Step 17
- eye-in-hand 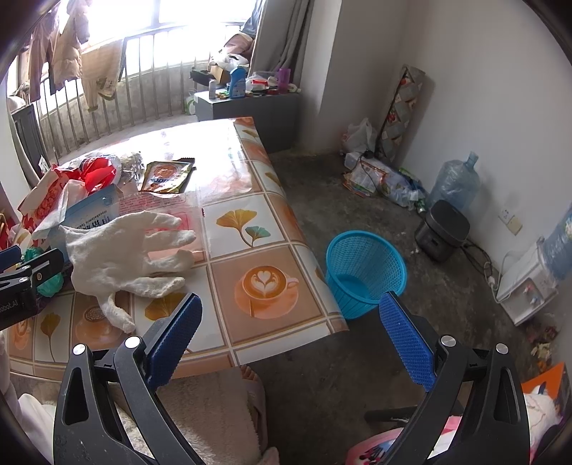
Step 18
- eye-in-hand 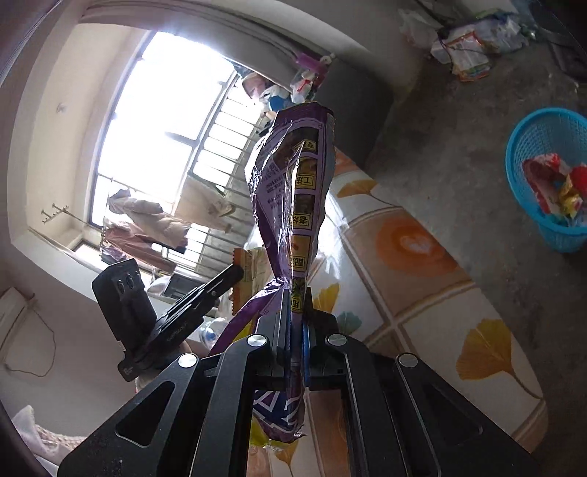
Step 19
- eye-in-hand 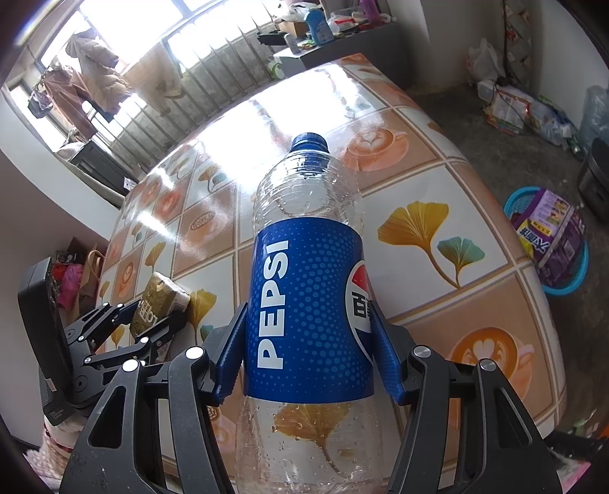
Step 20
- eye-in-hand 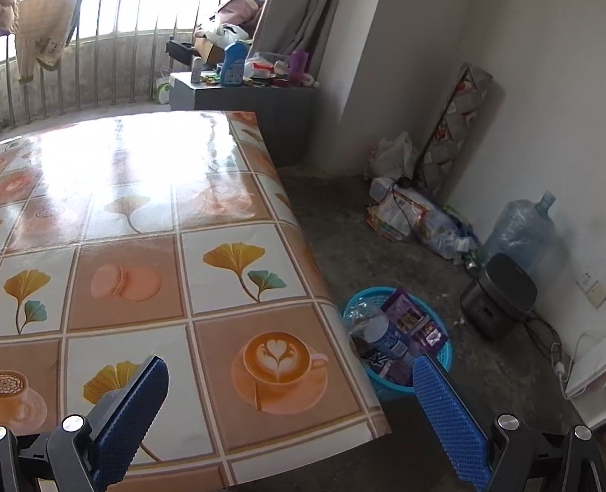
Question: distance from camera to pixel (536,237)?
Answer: The camera is 37.3 inches from pixel (536,237).

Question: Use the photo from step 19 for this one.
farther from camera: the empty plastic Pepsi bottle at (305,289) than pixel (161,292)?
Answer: no

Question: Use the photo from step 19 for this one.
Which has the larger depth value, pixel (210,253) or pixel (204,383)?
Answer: Pixel (210,253) is farther.

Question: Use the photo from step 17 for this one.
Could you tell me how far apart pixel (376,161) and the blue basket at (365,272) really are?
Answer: 33.9 inches

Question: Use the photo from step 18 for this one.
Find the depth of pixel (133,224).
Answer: 74.4 inches, roughly.

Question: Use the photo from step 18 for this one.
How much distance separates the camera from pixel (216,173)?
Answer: Estimated at 89.1 inches.

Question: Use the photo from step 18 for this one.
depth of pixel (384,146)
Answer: Close to 39.7 inches.

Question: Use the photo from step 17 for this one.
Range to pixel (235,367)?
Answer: The camera is 6.3 inches from pixel (235,367).

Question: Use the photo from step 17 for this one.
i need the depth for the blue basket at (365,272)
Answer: 29.9 inches.

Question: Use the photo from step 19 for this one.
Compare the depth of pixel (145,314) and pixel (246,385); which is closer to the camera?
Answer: Pixel (246,385).

